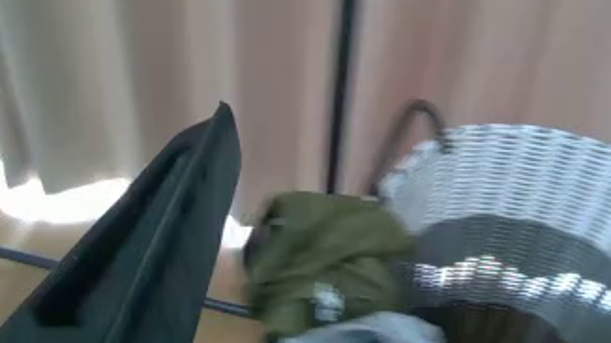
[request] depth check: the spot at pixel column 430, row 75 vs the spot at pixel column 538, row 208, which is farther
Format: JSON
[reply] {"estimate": "spot at pixel column 430, row 75"}
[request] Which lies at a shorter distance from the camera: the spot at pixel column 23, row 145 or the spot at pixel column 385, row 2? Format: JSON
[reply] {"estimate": "spot at pixel column 385, row 2"}
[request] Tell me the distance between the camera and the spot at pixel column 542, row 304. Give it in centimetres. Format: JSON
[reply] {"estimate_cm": 84.3}
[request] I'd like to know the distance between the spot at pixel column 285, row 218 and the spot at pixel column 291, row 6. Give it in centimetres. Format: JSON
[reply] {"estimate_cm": 55.1}
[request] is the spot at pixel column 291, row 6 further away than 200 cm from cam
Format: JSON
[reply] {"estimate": false}
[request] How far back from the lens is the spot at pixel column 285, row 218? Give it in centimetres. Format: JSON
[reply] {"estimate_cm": 49.1}
